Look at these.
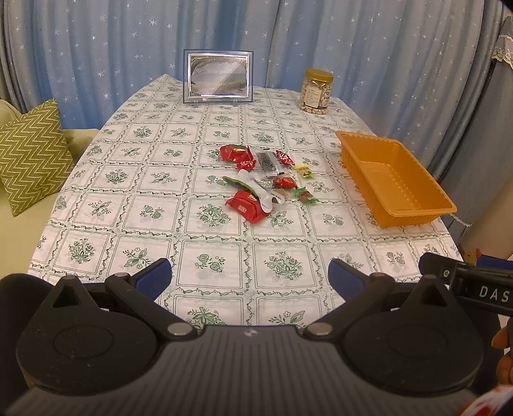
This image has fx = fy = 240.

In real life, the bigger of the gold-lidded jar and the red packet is the gold-lidded jar.
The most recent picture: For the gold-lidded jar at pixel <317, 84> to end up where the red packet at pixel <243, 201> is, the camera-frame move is 22.8 cm left, 37.8 cm down and 30.2 cm back.
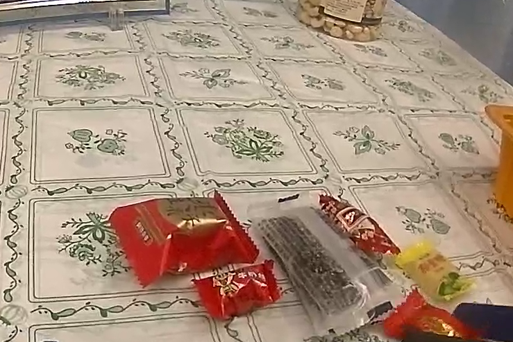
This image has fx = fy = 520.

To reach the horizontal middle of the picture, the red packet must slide right.
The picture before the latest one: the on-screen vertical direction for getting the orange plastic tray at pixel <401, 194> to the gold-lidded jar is up
